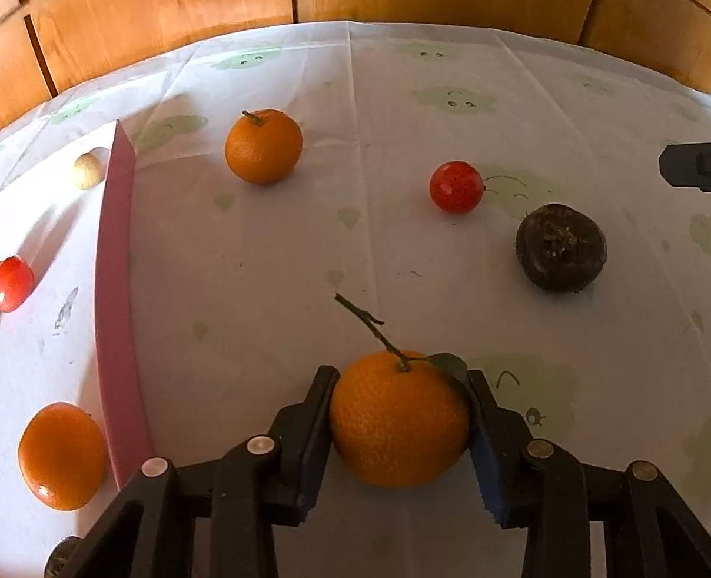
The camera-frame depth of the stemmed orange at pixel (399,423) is 8.2 centimetres.
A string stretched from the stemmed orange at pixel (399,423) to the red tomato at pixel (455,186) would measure 11.4 centimetres.
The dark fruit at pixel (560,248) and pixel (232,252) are 14.2 centimetres apart.
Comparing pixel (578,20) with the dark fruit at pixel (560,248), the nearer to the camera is the dark fruit at pixel (560,248).
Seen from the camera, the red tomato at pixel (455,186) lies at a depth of 15.6 centimetres.
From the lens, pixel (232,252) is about 15.6 centimetres away.
